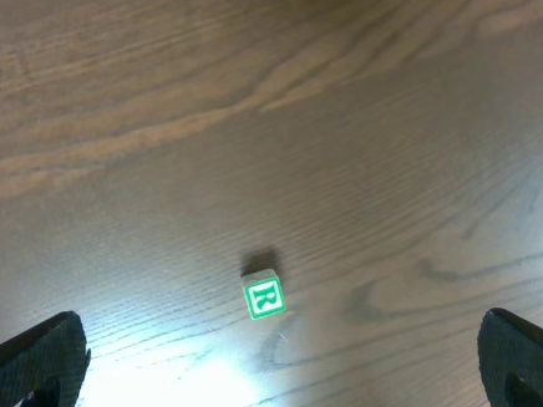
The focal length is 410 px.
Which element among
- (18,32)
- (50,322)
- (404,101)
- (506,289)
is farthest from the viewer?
(506,289)

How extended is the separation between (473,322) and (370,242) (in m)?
0.14

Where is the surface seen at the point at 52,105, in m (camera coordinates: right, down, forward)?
(-0.178, -0.080, 0.327)

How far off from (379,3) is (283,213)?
212 mm

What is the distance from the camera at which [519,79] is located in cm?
39.1

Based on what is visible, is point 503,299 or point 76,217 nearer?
point 76,217

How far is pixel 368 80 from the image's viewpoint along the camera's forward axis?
0.37 metres

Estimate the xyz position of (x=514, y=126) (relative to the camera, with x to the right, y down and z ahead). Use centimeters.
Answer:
(24.1, -7.6, 39.3)

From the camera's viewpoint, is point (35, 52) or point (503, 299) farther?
point (503, 299)

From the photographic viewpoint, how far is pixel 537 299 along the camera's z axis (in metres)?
0.41

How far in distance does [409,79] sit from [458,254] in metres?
0.18

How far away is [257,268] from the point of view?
363 mm

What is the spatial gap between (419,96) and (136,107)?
256mm

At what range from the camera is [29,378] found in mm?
79

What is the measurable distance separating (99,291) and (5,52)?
207 millimetres

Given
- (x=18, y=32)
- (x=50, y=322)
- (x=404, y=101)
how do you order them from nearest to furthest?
(x=50, y=322)
(x=18, y=32)
(x=404, y=101)

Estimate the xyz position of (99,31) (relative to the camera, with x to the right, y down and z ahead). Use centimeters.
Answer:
(-14.2, -14.2, 32.9)

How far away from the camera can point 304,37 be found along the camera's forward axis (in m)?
0.35

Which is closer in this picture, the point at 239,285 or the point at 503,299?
the point at 239,285

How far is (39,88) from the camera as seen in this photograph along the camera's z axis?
32.5 centimetres

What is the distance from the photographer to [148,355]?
0.35m

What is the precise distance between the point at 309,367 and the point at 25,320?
248mm

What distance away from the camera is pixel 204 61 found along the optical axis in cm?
34.3
